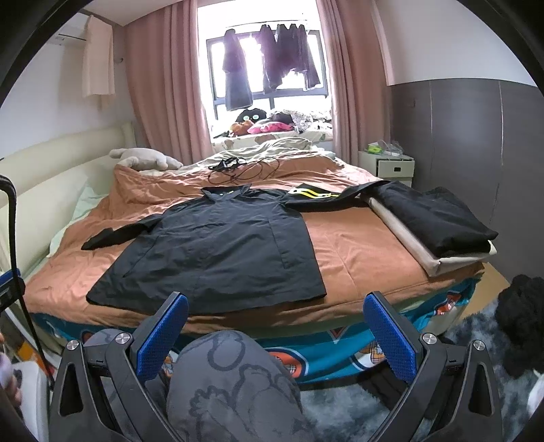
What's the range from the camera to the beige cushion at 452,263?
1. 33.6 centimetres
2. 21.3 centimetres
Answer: 1.
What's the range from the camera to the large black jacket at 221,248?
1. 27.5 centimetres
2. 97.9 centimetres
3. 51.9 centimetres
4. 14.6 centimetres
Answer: 3.
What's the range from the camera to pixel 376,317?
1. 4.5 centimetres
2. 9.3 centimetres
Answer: 2.
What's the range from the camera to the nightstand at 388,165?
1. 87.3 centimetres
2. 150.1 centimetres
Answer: 2.
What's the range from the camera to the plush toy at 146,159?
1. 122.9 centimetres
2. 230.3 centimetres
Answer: 1.
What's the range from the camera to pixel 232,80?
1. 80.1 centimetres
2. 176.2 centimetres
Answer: 2.
